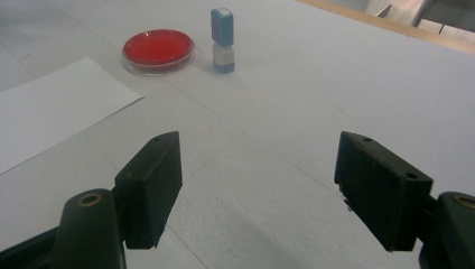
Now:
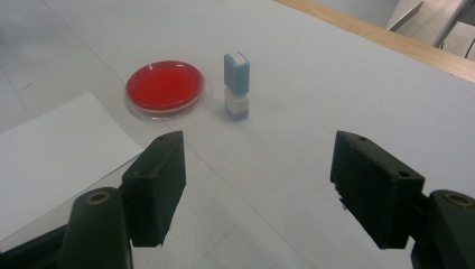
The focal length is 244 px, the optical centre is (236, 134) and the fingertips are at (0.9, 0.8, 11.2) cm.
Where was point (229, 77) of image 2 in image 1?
[216, 29]
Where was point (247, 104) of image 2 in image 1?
[232, 56]
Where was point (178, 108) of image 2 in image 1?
[170, 63]
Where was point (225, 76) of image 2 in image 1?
[212, 31]
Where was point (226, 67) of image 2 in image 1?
[213, 21]
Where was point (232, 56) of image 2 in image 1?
[218, 10]
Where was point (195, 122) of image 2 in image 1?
[187, 75]
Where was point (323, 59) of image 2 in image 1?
[298, 28]
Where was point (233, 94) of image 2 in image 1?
[220, 45]
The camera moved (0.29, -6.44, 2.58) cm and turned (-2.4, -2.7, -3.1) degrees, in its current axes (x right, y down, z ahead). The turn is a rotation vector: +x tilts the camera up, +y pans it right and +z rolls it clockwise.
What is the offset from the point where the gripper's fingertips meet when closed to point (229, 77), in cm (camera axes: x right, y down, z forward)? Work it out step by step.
Same point in image 1: (216, 29)
Lens distortion: small
With the camera's turn undone = (216, 29) rotated by (2.4, 2.7, 3.1) degrees = (233, 16)
Disparity in y = 16 - 77 = -61 px
Pixels from centre = 16 - 134 = -118 px
Depth = (focal length × move down - pixels from centre × move ahead) / disparity = (244 × (-6.44) - (-118) × 2.58) / (-61) = (-1571.36 - (-304.44)) / (-61) = -1266.92 / (-61) = 20.8 cm
Right of the camera = (x - centre x) × depth / focal length = (229 - 236) × 20.8 / 244 = -0.6 cm
Down from the camera = (y - centre y) × depth / focal length = (77 - 134) × 20.8 / 244 = -4.9 cm
Offset = (right, down, depth) - fingertips = (-0.6, -4.9, 20.8) - (0.9, 0.8, 11.2) = (-1.5, -5.7, 9.6) cm
Between the fingers? no
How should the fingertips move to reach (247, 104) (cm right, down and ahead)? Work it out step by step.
Same point in image 1: (232, 56)
Lens distortion: small
With the camera's turn undone = (232, 56) rotated by (2.4, 2.7, 3.1) degrees = (248, 45)
Disparity in y = 45 - 104 = -59 px
Pixels from centre = 45 - 134 = -89 px
Depth = (focal length × move down - pixels from centre × move ahead) / disparity = (244 × (-6.44) - (-89) × 2.58) / (-59) = (-1571.36 - (-229.62)) / (-59) = -1341.74 / (-59) = 22.7 cm
Right of the camera = (x - centre x) × depth / focal length = (247 - 236) × 22.7 / 244 = 1.0 cm
Down from the camera = (y - centre y) × depth / focal length = (104 - 134) × 22.7 / 244 = -2.8 cm
Offset = (right, down, depth) - fingertips = (1.0, -2.8, 22.7) - (0.9, 0.8, 11.2) = (0.1, -3.6, 11.5) cm
Between the fingers? no
